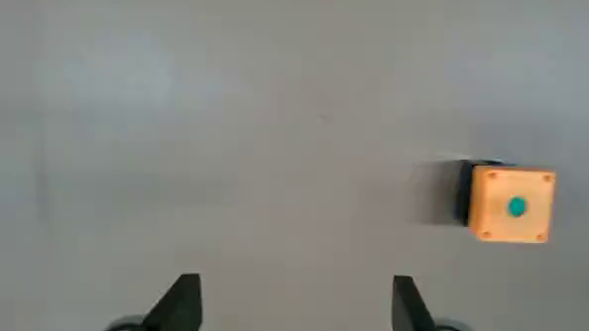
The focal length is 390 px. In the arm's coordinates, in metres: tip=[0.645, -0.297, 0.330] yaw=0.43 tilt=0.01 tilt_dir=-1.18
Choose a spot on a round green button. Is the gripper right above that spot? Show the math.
Round green button: at (517, 207)
Where the gripper would land: (316, 166)
Offset right in the picture ≈ 0.217 m
Offset up in the picture ≈ -0.035 m
Picture right, in the arm's axes = (cos(yaw), sin(yaw)) = (cos(0.43), sin(0.43)) = (0.909, 0.417)
Picture up, in the arm's axes = (-sin(yaw), cos(yaw)) = (-0.417, 0.909)
Move = offset right · picture right + offset up · picture up = 0.217 · (0.909, 0.417) + (-0.035) · (-0.417, 0.909) = (0.212, 0.059) m
New position = tip + move = (0.645, -0.297) + (0.212, 0.059) = (0.857, -0.238) m
Distance to move = √(0.212² + 0.059²) = 0.220 m
Lined up (within 0.02 m)? 0.220 ≥ 0.02, so no
